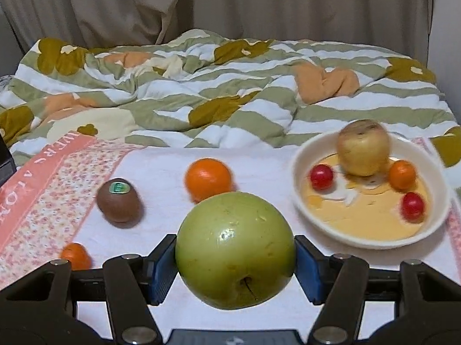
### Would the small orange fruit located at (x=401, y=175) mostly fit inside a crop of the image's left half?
no

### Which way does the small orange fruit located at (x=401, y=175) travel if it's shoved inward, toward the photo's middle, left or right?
left

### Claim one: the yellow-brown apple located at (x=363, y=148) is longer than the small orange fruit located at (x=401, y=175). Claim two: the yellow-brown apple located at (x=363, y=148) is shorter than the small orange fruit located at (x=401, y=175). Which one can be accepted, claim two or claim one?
claim one

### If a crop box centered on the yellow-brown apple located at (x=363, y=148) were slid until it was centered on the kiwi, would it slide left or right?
left

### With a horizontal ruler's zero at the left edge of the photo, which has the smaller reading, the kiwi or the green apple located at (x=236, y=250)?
the kiwi

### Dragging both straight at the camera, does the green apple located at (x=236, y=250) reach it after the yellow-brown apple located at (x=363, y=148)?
no

